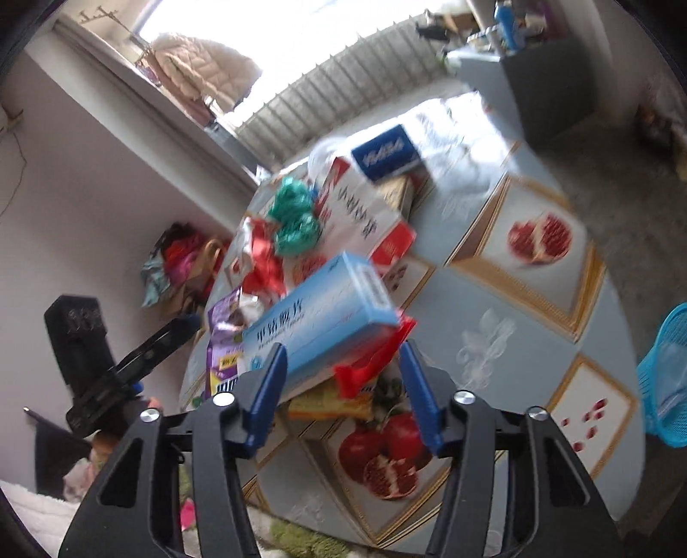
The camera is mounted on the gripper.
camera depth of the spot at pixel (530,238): 18.1cm.
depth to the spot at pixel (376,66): 162.8cm.
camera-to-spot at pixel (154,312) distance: 136.8cm.
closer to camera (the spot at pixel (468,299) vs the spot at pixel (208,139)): The spot at pixel (468,299).
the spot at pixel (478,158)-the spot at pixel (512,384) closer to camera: The spot at pixel (512,384).
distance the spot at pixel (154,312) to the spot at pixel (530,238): 180.5cm.
